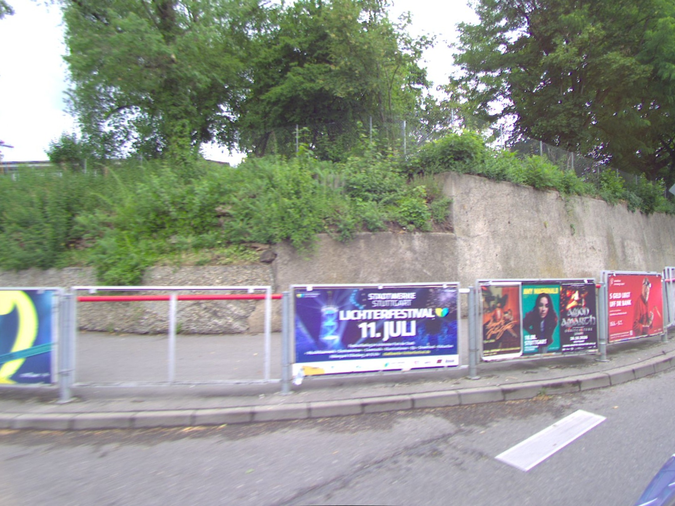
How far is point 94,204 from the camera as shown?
10.2m

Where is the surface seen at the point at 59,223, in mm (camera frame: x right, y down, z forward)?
(-6343, -654, 9765)

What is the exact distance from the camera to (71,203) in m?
9.73

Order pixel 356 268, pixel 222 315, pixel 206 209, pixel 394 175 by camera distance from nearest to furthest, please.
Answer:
1. pixel 222 315
2. pixel 356 268
3. pixel 206 209
4. pixel 394 175

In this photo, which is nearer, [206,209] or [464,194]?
[206,209]

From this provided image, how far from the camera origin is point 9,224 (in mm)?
10655

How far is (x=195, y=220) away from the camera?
8620 mm

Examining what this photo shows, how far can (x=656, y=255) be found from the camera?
1858cm

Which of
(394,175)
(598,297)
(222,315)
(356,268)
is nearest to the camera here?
(598,297)

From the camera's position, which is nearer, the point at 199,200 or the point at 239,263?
the point at 239,263

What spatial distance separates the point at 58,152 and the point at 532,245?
17926 mm

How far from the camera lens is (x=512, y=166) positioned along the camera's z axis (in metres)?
11.3

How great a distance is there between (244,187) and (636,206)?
17243 mm

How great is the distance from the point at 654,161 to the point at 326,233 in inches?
1302

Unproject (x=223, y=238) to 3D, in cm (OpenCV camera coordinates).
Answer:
(-225, -28, 836)

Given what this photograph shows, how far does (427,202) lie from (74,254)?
24.8 feet

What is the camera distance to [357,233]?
8.20 metres

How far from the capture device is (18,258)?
9489mm

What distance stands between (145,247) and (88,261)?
1.62 meters

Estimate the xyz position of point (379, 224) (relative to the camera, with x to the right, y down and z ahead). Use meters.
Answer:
(0.86, -0.56, 8.46)

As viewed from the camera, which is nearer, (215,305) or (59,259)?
(215,305)

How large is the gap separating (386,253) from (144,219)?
199 inches

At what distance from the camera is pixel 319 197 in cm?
815
